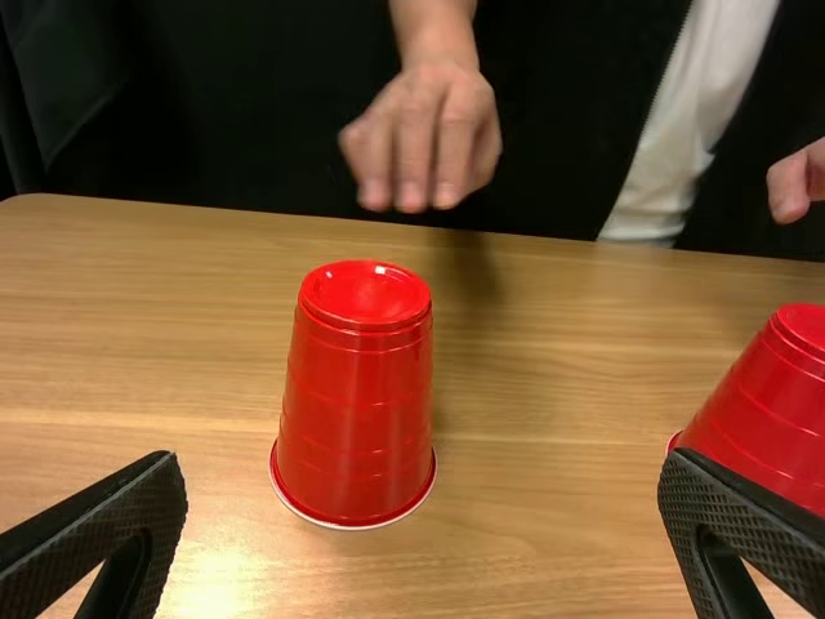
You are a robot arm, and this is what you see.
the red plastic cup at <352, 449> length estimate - 0.135 m
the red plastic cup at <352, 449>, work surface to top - 0.114 m
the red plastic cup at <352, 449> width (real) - 0.072 m
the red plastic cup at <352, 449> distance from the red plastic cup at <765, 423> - 0.208 m
